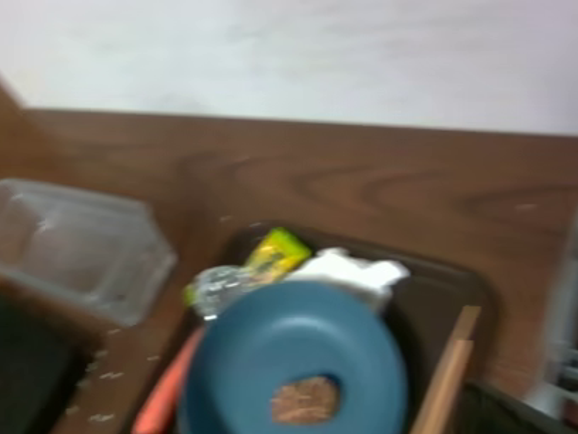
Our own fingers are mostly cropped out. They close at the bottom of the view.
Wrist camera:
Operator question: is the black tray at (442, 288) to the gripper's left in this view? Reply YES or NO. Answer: NO
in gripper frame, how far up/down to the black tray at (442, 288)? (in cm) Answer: down: 14.6 centimeters
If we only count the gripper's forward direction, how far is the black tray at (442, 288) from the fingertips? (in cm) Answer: 32.1 centimeters
